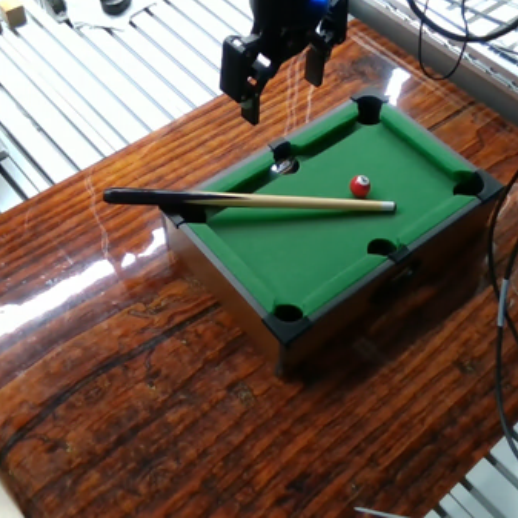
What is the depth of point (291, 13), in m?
0.620
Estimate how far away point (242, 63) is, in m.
0.642
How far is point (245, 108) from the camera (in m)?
0.700
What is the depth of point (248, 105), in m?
0.697
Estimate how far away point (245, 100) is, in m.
0.692
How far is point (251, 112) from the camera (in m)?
0.708
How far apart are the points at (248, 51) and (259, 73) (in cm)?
3.7
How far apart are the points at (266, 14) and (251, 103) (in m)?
0.097
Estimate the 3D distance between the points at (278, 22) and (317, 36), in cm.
5.7
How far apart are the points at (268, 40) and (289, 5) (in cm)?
4.5
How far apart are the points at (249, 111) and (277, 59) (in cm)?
6.3
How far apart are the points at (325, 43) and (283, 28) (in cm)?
6.5
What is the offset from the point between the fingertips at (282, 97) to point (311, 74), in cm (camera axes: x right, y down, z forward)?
3.1, -2.7, 1.4
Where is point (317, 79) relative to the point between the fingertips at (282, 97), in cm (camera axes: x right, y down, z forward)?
3.8, -2.2, 1.0
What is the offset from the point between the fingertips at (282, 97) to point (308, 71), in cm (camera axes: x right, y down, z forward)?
2.8, -3.1, 1.6
